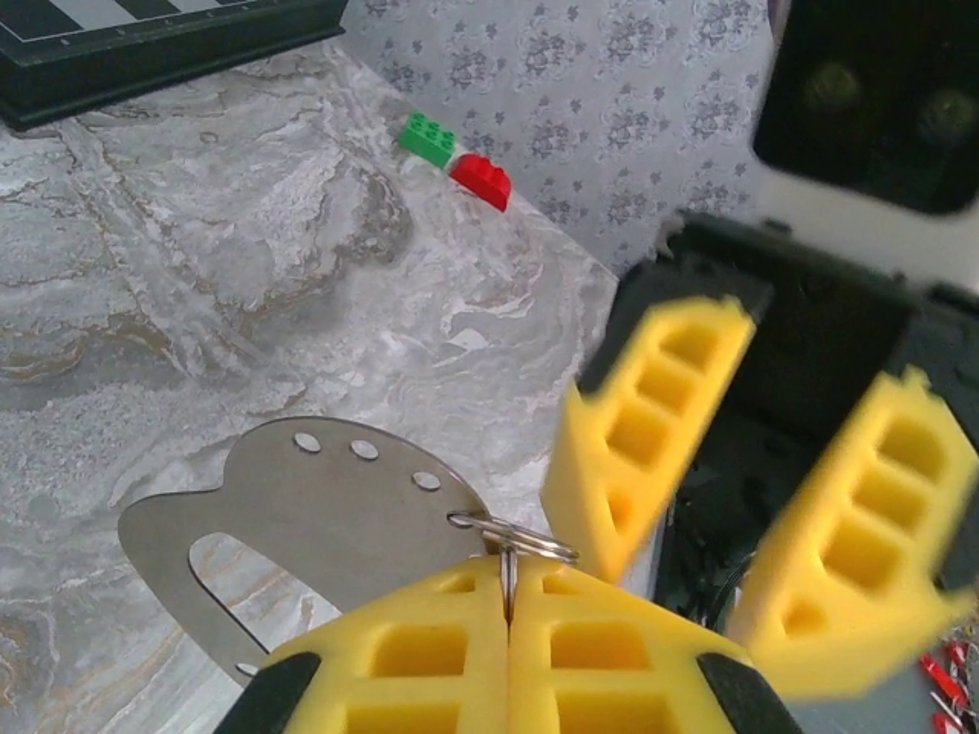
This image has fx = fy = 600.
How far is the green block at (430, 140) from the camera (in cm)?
54.3
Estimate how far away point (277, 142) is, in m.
0.460
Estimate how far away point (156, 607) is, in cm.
25.7
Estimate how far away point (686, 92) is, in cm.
59.2
